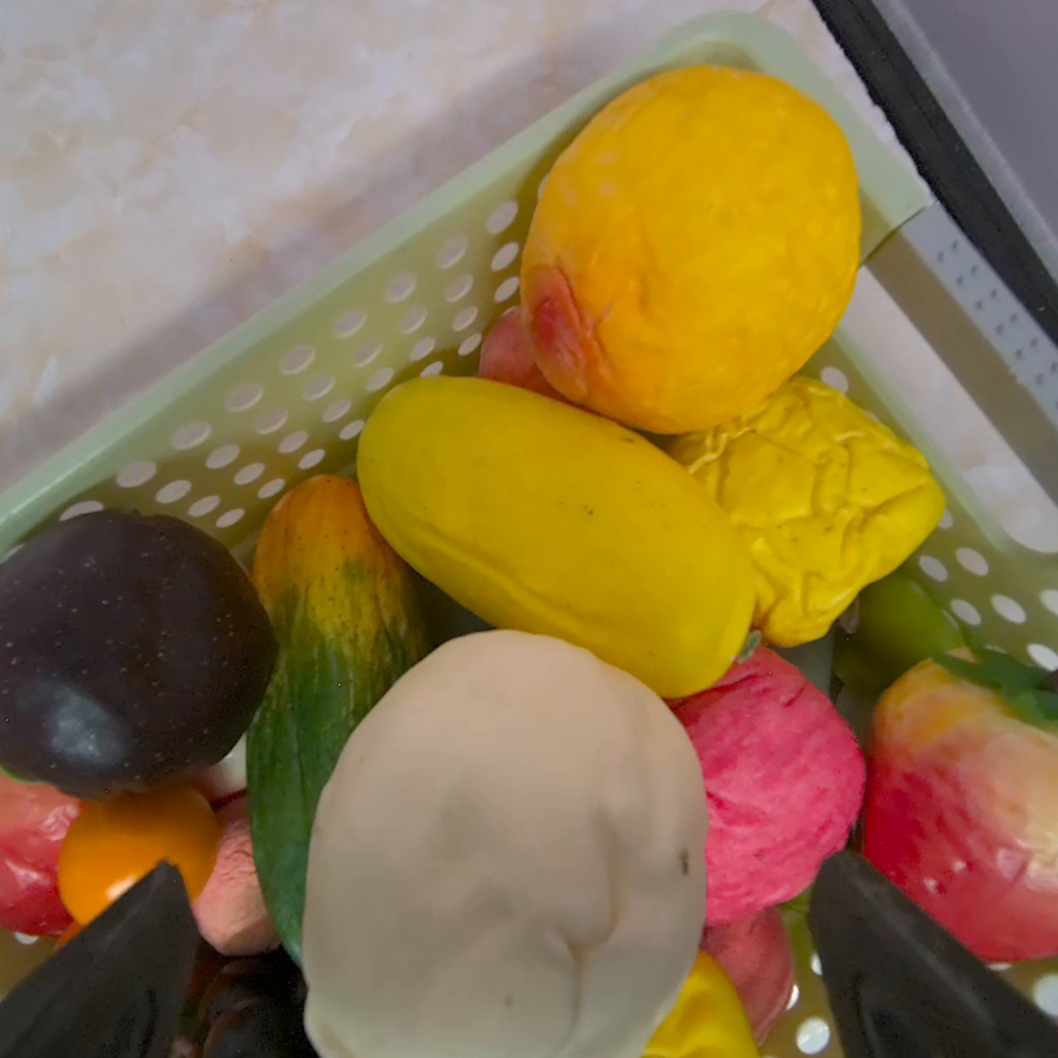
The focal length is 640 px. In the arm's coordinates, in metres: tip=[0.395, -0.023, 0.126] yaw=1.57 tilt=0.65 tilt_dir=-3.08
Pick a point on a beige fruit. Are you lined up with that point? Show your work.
Beige fruit: pixel (506, 972)
Spot straight below the gripper: (496, 893)
Error right in the picture ≈ 0.001 m
Error up in the picture ≈ -0.008 m
Picture right, in the arm's axes = (cos(yaw), sin(yaw)) = (cos(1.57), sin(1.57)) = (0.001, 1.000)
Picture up, in the arm's axes = (-sin(yaw), cos(yaw)) = (-1.000, 0.001)
Move = error right × picture right + error up × picture up = 0.001 × (0.001, 1.000) + (-0.008) × (-1.000, 0.001) = (0.008, 0.001) m
Target = tip + move = (0.395, -0.023) + (0.008, 0.001) = (0.403, -0.022) m
Distance to move = √(0.008² + 0.001²) = 0.008 m
Lined up (within 0.02 m)? 0.008 < 0.02, so yes
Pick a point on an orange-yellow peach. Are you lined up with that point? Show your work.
Orange-yellow peach: pixel (693, 251)
Spot straight below the gripper: (496, 893)
Error right in the picture ≈ 0.037 m
Error up in the picture ≈ 0.102 m
Picture right, in the arm's axes = (cos(yaw), sin(yaw)) = (cos(1.57), sin(1.57)) = (0.001, 1.000)
Picture up, in the arm's axes = (-sin(yaw), cos(yaw)) = (-1.000, 0.001)
Move = error right × picture right + error up × picture up = 0.037 × (0.001, 1.000) + 0.102 × (-1.000, 0.001) = (-0.102, 0.037) m
Target = tip + move = (0.395, -0.023) + (-0.102, 0.037) = (0.293, 0.014) m
Distance to move = √((-0.102)² + 0.037²) = 0.109 m
Lined up (within 0.02 m)? 0.109 ≥ 0.02, so no
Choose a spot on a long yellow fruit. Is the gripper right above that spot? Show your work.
Long yellow fruit: pixel (555, 537)
Spot straight below the gripper: (496, 893)
Error right in the picture ≈ 0.011 m
Error up in the picture ≈ 0.055 m
Picture right, in the arm's axes = (cos(yaw), sin(yaw)) = (cos(1.57), sin(1.57)) = (0.001, 1.000)
Picture up, in the arm's axes = (-sin(yaw), cos(yaw)) = (-1.000, 0.001)
Move = error right × picture right + error up × picture up = 0.011 × (0.001, 1.000) + 0.055 × (-1.000, 0.001) = (-0.055, 0.011) m
Target = tip + move = (0.395, -0.023) + (-0.055, 0.011) = (0.340, -0.012) m
Distance to move = √((-0.055)² + 0.011²) = 0.056 m
Lined up (within 0.02 m)? 0.056 ≥ 0.02, so no
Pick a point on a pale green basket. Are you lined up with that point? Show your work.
Pale green basket: pixel (308, 380)
Spot straight below the gripper: (496, 893)
Error right in the picture ≈ -0.050 m
Error up in the picture ≈ 0.096 m
Picture right, in the arm's axes = (cos(yaw), sin(yaw)) = (cos(1.57), sin(1.57)) = (0.001, 1.000)
Picture up, in the arm's axes = (-sin(yaw), cos(yaw)) = (-1.000, 0.001)
Move = error right × picture right + error up × picture up = -0.050 × (0.001, 1.000) + 0.096 × (-1.000, 0.001) = (-0.096, -0.050) m
Target = tip + move = (0.395, -0.023) + (-0.096, -0.050) = (0.299, -0.073) m
Distance to move = √((-0.096)² + (-0.050)²) = 0.108 m
Lined up (within 0.02 m)? 0.108 ≥ 0.02, so no
